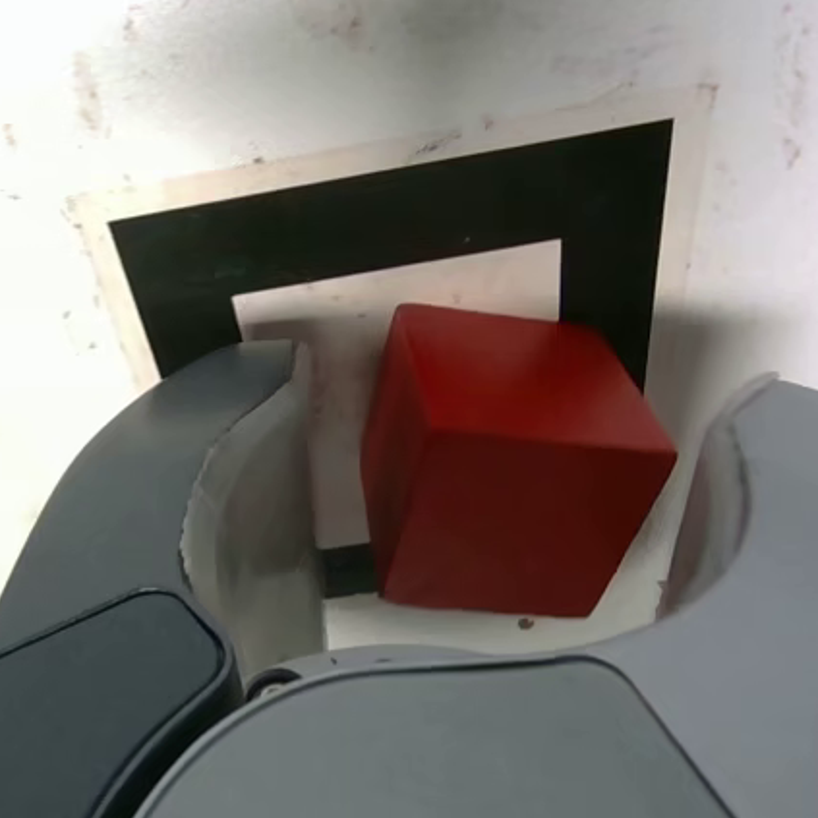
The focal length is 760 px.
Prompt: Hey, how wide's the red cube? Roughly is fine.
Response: 6 cm.

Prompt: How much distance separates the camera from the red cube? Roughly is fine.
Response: 12 cm.

